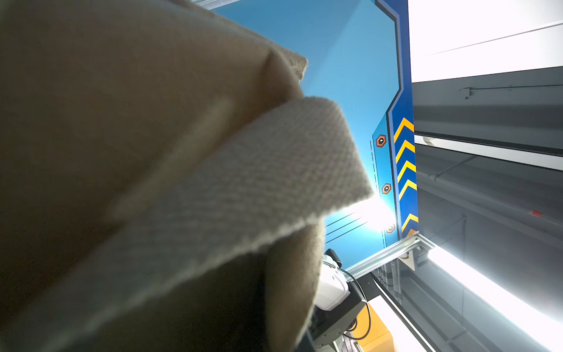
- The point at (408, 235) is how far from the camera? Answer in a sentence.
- The point at (408, 235) lies at roughly 91.2 centimeters from the camera.
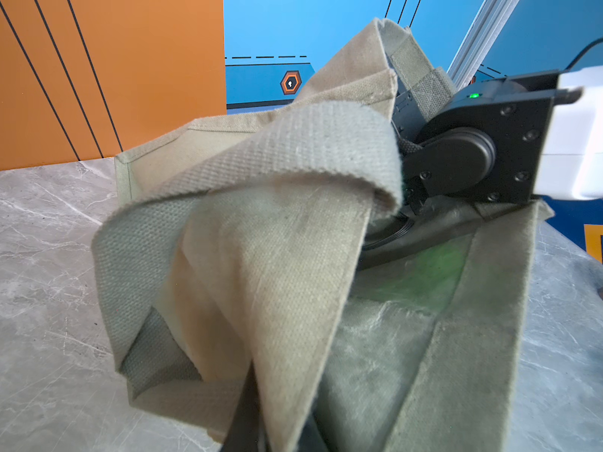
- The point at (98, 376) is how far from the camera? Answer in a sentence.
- The point at (98, 376) lies at roughly 23.9 centimeters from the camera.
